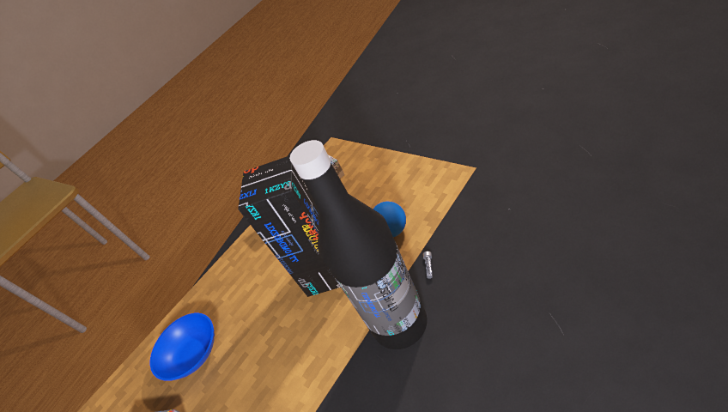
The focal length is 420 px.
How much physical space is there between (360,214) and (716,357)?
38.3 cm

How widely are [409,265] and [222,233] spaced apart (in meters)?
1.483

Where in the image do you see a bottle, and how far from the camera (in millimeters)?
(361, 253), 396 millimeters

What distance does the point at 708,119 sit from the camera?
2.017 feet

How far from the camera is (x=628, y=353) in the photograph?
0.445m

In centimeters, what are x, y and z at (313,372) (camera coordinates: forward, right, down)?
(54.5, -6.5, 21.6)

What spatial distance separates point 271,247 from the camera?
0.544 meters

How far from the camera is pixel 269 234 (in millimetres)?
527

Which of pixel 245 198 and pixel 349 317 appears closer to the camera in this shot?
pixel 245 198

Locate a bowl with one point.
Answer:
(182, 347)

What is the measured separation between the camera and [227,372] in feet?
1.920

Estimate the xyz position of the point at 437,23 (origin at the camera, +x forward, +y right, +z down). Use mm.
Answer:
(1094, 192, -477)

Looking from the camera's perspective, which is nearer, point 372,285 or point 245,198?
point 372,285

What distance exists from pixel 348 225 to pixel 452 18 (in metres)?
0.897

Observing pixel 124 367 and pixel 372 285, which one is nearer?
pixel 372 285

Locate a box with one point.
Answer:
(286, 222)

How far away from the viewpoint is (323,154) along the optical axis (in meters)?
0.344

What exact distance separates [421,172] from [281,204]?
316 millimetres

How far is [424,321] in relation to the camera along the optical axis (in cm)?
53.1

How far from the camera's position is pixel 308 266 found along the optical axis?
579 millimetres
